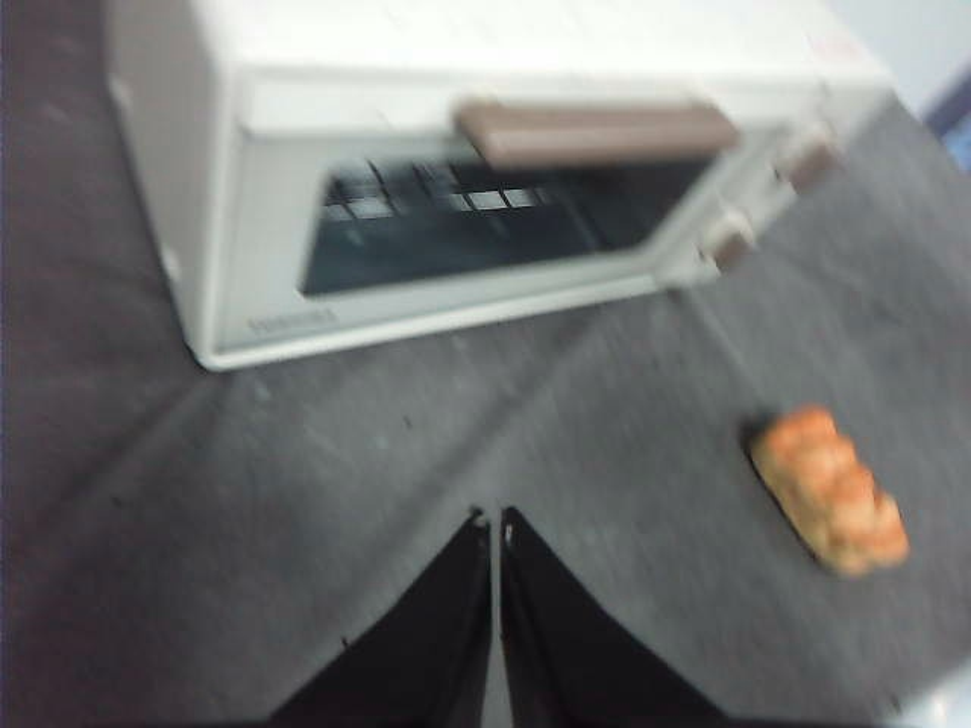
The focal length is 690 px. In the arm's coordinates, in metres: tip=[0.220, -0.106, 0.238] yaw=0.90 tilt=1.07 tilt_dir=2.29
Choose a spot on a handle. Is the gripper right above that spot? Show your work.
Handle: pixel (510, 135)
Spot straight below the gripper: below the image
Gap right in the image ≈ 0.010 m
Gap up in the image ≈ 0.151 m
Image right, in the arm's axes = (cos(yaw), sin(yaw)) = (cos(0.90), sin(0.90)) = (0.622, 0.783)
Image up, in the arm's axes = (-sin(yaw), cos(yaw)) = (-0.783, 0.622)
Move = gap right × image right + gap up × image up = 0.010 × (0.622, 0.783) + 0.151 × (-0.783, 0.622) = (-0.112, 0.102) m
New position = tip + move = (0.220, -0.106) + (-0.112, 0.102) = (0.108, -0.004) m
Distance to move = √((-0.112)² + 0.102²) = 0.151 m
Lined up (within 0.02 m)? 0.151 ≥ 0.02, so no
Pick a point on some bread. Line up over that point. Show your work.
Bread: pixel (835, 504)
Spot straight below the gripper: below the image
Gap right in the image ≈ 0.269 m
Gap up in the image ≈ 0.131 m
Image right, in the arm's axes = (cos(yaw), sin(yaw)) = (cos(0.90), sin(0.90)) = (0.622, 0.783)
Image up, in the arm's axes = (-sin(yaw), cos(yaw)) = (-0.783, 0.622)
Move = gap right × image right + gap up × image up = 0.269 × (0.622, 0.783) + 0.131 × (-0.783, 0.622) = (0.065, 0.292) m
New position = tip + move = (0.220, -0.106) + (0.065, 0.292) = (0.285, 0.186) m
Distance to move = √(0.065² + 0.292²) = 0.299 m
Already lined up (within 0.02 m)? 0.299 ≥ 0.02, so no
